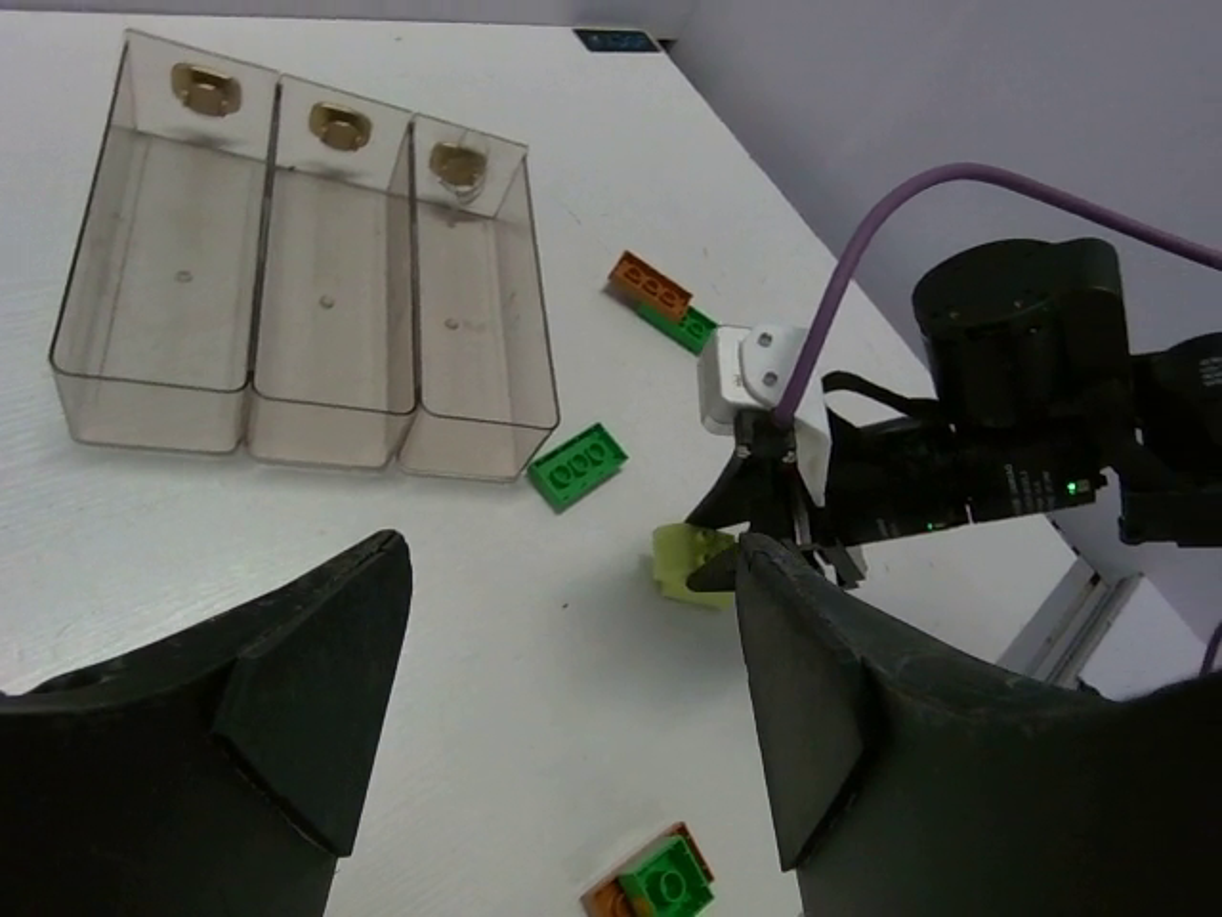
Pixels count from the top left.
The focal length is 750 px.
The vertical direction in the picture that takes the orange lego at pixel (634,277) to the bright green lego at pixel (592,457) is down.
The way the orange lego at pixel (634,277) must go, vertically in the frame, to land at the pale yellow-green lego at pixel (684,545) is down.
